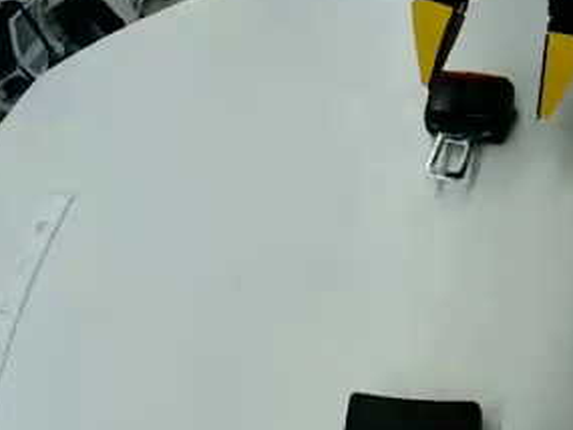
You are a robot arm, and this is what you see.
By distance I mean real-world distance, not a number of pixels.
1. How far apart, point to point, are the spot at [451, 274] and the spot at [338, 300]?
5.5 cm
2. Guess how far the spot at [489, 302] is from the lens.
16.9 cm
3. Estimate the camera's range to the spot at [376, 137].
25.6 cm
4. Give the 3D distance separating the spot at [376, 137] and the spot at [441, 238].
8.5 cm
